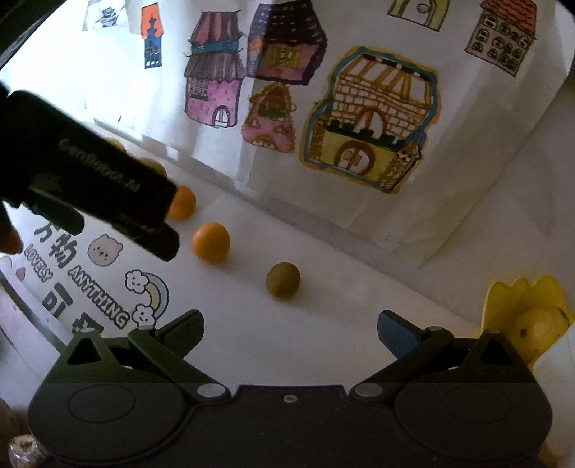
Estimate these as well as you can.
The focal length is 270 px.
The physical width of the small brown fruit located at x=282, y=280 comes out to 1 inch.
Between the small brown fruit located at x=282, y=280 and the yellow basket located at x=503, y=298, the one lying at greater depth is the small brown fruit.
